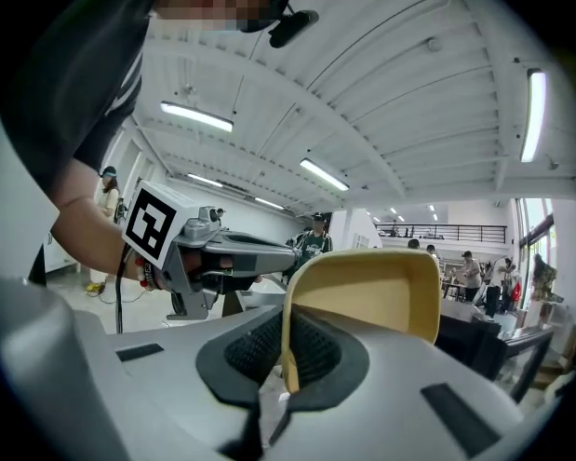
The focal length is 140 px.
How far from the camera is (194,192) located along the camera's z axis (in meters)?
5.218

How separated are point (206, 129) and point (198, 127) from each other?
0.207 m

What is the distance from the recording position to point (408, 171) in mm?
2216

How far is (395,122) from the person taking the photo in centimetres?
143.8

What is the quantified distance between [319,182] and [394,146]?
2141 millimetres

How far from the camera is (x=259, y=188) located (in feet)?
16.014

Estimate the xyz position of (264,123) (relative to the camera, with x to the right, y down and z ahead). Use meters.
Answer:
(-0.428, -2.002, 2.247)

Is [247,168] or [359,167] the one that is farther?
[247,168]

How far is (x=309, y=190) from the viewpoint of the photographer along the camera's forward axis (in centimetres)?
412.2

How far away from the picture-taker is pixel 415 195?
2.723 m

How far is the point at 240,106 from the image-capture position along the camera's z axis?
193.5cm

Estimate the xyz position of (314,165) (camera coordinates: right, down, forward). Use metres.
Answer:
(0.524, -1.265, 2.569)

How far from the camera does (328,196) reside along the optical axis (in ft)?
13.684

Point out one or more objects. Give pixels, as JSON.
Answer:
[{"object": "container", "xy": [368, 294]}]

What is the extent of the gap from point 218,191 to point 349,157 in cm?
526.8

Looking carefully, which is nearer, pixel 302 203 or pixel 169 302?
pixel 169 302

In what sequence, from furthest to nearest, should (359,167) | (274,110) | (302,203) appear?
(302,203), (359,167), (274,110)

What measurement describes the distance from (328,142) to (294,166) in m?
1.219
